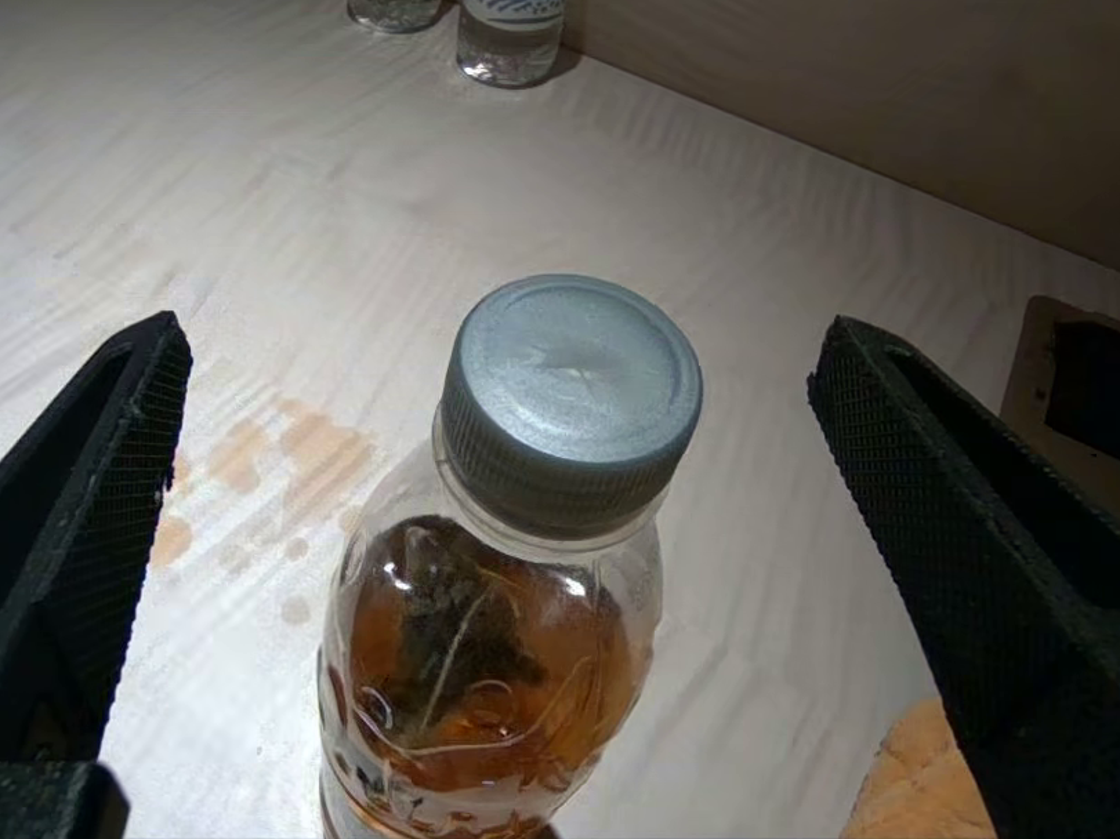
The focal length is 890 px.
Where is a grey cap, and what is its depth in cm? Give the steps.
Position in the image: (572, 402)
Endpoints: (538, 531), (601, 281)
Apparent size = sqrt((601 - 538)**2 + (531 - 281)**2) = 258 px
Real size ~ 3.3 cm
Distance = focal length * real size / apparent size = 890 * 3.3 / 258 = 11.4 cm
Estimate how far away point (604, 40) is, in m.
0.57
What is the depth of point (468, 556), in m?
0.14
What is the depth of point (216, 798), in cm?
28.5
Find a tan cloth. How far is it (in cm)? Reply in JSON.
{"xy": [921, 806], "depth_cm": 25.9}
